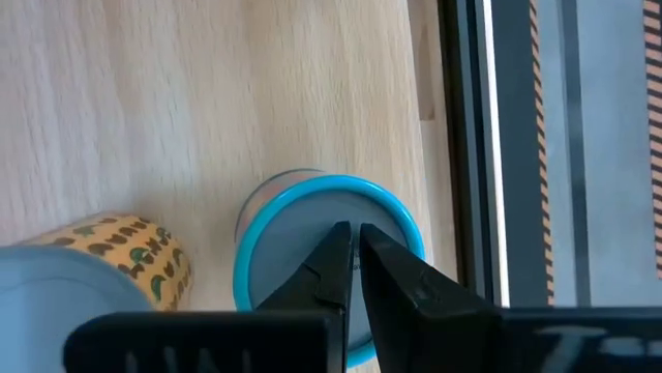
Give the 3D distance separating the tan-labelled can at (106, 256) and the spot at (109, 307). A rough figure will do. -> Around 14 millimetres.
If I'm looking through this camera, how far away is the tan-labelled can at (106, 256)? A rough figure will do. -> Around 96 millimetres.
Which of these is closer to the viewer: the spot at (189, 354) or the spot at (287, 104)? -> The spot at (189, 354).
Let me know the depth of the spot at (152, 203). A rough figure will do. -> Around 145 millimetres.
